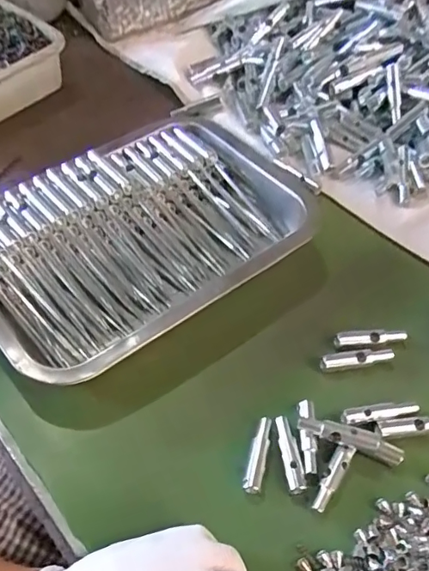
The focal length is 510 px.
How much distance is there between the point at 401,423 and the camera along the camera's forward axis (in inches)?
13.01

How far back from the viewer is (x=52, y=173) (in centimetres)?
42.2

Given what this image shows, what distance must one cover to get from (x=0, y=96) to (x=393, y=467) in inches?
19.20

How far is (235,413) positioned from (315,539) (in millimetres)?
97

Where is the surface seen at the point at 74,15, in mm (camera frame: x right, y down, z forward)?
(-168, -300, 694)

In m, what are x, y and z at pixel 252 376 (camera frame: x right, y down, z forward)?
(0.027, 0.071, 0.360)

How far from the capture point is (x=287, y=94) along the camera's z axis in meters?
0.549

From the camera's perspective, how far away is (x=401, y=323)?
393 mm

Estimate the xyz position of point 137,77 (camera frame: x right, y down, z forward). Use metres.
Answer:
(-0.084, -0.204, 0.610)

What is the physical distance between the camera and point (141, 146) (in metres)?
0.469

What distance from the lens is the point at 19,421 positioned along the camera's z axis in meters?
0.330

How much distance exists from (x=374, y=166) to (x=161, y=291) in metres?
0.227

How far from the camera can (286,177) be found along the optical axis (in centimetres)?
48.6

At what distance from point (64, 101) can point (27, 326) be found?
0.305 meters

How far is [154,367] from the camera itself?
14.36 inches

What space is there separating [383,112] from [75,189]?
0.293m

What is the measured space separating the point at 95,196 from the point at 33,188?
0.048 meters

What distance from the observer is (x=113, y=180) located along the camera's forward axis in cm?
42.8
